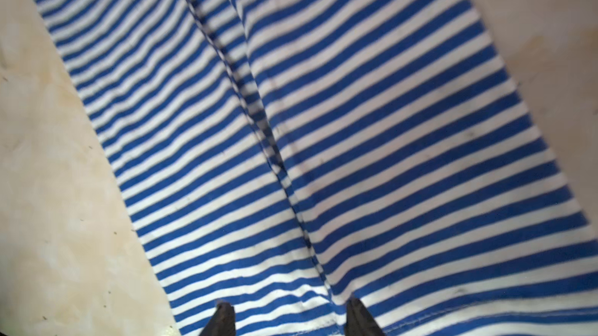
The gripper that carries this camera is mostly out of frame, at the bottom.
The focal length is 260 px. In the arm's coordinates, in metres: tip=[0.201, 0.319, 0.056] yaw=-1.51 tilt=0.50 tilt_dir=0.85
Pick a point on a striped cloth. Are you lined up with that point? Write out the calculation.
Striped cloth: at (331, 157)
Where the gripper would land: (317, 258)
Error right in the picture ≈ 0.006 m
Error up in the picture ≈ 0.052 m
Picture right, in the arm's axes = (cos(yaw), sin(yaw)) = (cos(-1.51), sin(-1.51)) = (0.061, -0.998)
Picture up, in the arm's axes = (-sin(yaw), cos(yaw)) = (0.998, 0.061)
Move = error right × picture right + error up × picture up = 0.006 × (0.061, -0.998) + 0.052 × (0.998, 0.061) = (0.052, -0.003) m
Target = tip + move = (0.201, 0.319) + (0.052, -0.003) = (0.253, 0.316) m
Length of the move = √(0.052² + (-0.003)²) = 0.052 m
Lined up (within 0.02 m)? 0.052 ≥ 0.02, so no
